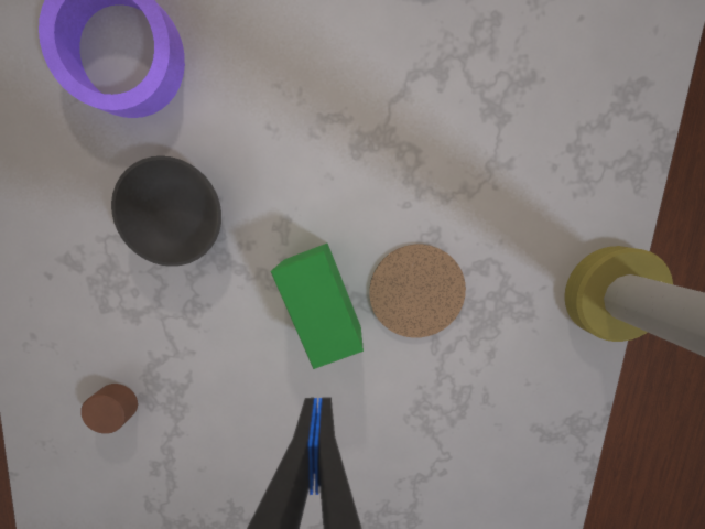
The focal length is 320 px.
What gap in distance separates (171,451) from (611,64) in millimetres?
562

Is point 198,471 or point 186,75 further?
point 198,471

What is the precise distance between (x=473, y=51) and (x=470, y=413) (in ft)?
1.134

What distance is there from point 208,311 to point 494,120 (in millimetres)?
319

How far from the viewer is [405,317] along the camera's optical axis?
316mm

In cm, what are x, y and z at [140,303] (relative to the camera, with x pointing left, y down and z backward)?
(20.5, 3.8, -31.4)

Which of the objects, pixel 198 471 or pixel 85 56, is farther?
pixel 198 471

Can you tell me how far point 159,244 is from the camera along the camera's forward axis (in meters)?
0.293

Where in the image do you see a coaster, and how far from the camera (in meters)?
(416, 291), 0.311 meters

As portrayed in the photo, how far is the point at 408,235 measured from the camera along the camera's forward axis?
1.001 ft

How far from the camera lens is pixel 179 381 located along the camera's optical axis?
12.96 inches

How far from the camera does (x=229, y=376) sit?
0.329 m

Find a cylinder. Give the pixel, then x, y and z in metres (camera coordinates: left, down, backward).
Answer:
[109, 408], at (0.231, 0.137, -0.309)

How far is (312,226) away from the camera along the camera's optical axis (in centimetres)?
30.2

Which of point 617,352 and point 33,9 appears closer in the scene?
point 33,9

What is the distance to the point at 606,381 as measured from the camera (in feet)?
1.101

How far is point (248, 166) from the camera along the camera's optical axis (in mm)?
292

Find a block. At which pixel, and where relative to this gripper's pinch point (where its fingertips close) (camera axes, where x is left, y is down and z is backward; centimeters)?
[318, 305], offset (1.1, -3.9, -10.6)

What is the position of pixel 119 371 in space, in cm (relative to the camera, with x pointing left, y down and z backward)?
(23.5, 10.8, -32.6)

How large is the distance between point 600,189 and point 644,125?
0.064m

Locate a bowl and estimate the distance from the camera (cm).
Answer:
[166, 211], 29.4 cm
